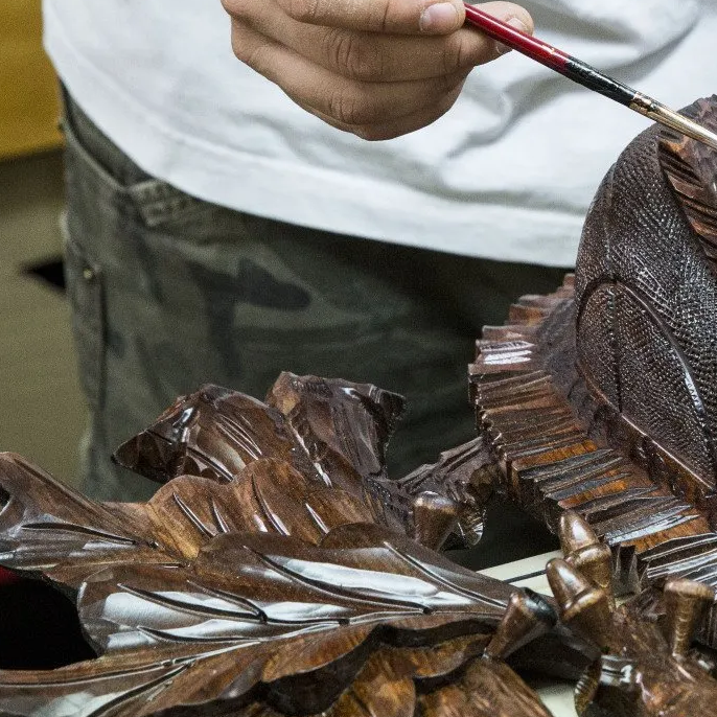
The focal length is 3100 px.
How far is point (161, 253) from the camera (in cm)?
136.0
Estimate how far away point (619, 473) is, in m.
1.110
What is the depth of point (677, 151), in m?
1.102
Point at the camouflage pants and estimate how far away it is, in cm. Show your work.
Location: (255, 309)
Edge pixels: (70, 278), (548, 290)
Span in the image = √((548 − 70)² + (290 − 278)²) = 478 px
Real span ≈ 21.0 cm
Distance = focal length × real span ÷ span in the image = 3100 × 21.0 ÷ 478 = 136.2 cm
